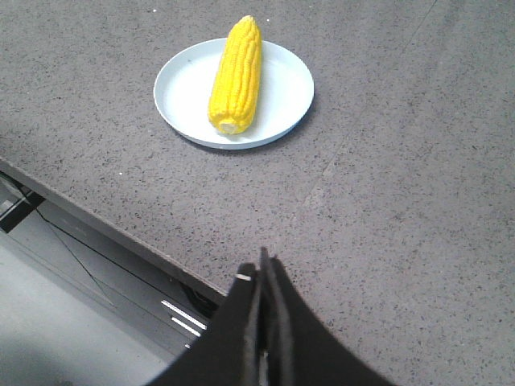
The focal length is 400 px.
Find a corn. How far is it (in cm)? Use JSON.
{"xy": [233, 100], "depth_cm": 40.5}
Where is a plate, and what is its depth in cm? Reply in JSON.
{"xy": [183, 84], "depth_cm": 48.0}
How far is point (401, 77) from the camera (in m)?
0.497
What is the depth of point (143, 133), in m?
0.438
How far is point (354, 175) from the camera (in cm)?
40.4
